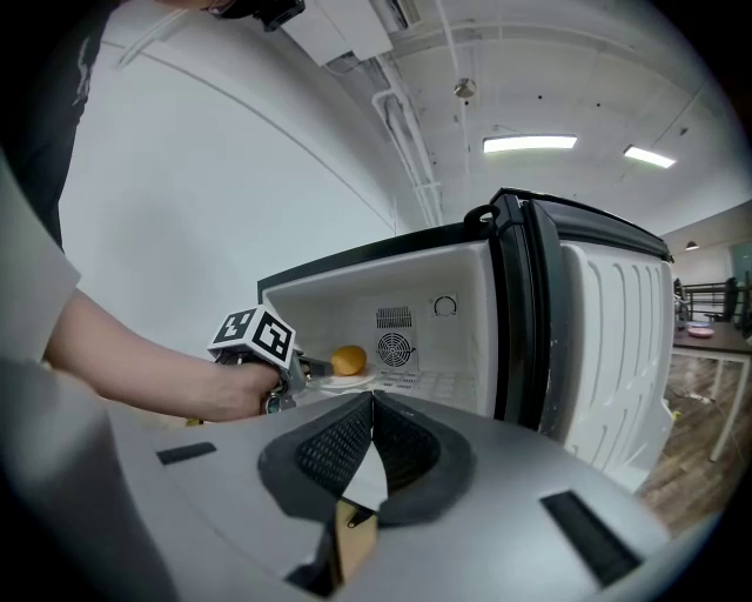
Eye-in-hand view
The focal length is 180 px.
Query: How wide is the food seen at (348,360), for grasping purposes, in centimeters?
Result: It's about 7.1 cm across.
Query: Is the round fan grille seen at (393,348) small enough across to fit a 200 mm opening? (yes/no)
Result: yes
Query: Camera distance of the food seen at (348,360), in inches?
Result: It's 13.3 in away.
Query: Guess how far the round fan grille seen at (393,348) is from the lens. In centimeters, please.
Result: About 38.8 cm.
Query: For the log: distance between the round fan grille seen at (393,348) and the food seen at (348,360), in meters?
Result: Straight line: 0.106 m.
